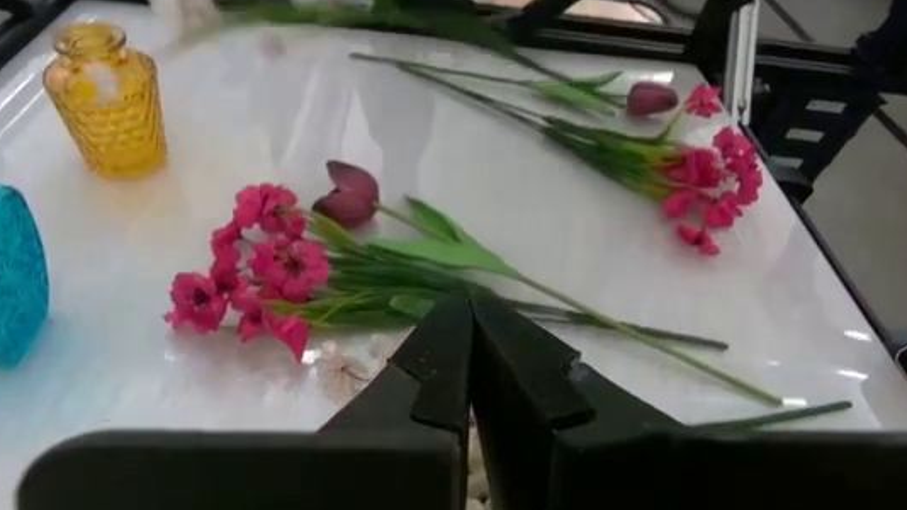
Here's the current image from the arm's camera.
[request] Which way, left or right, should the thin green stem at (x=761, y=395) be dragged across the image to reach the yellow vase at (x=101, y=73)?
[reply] Left.
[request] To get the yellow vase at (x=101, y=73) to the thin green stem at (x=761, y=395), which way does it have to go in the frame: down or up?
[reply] Down.
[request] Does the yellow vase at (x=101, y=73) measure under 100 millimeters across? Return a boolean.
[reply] True
